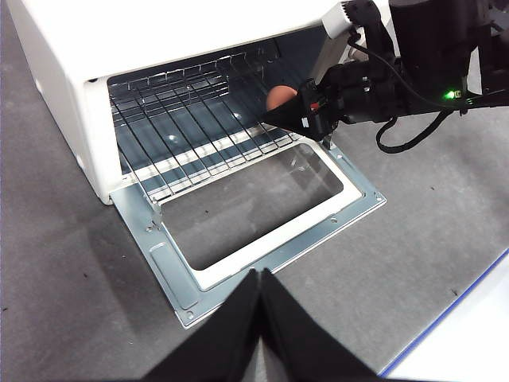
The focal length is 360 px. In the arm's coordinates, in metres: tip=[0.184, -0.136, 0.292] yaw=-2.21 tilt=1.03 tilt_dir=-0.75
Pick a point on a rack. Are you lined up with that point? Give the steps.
Rack: at (191, 119)
Where the gripper would land if lowered vertically: below the picture
Offset right in the picture ~ -0.055 m
Offset up in the picture ~ 0.327 m
Picture right, in the arm's axes = (cos(yaw), sin(yaw)) = (cos(-2.21), sin(-2.21)) = (-0.597, -0.803)
Picture up, in the arm's axes = (-sin(yaw), cos(yaw)) = (0.803, -0.597)
Move = offset right * picture right + offset up * picture up = -0.055 * (-0.597, -0.803) + 0.327 * (0.803, -0.597) = (0.295, -0.151) m
Target = tip + move = (0.184, -0.136) + (0.295, -0.151) = (0.479, -0.287) m
Distance to move = sqrt(0.295**2 + (-0.151)**2) = 0.331 m
Lined up (within 0.02 m)? 0.331 >= 0.02, so no
